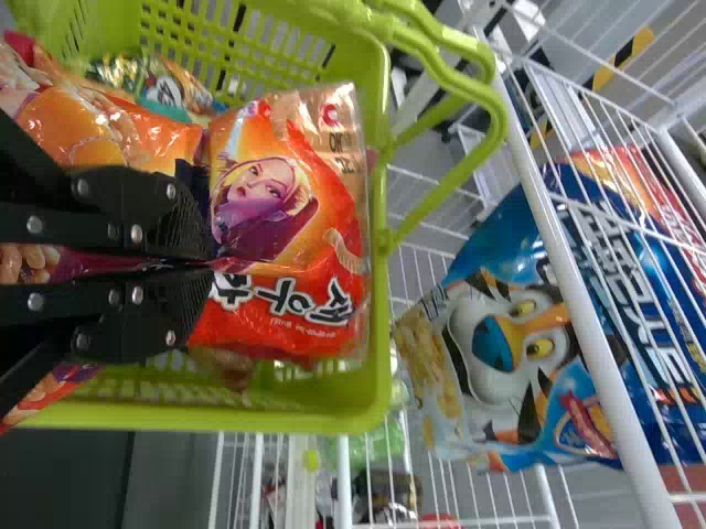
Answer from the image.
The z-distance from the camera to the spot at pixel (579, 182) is 38.8 cm.
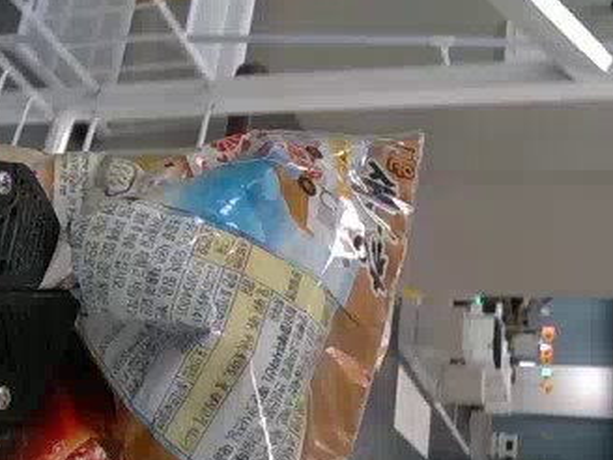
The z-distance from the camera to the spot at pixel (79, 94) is 45.4 cm.
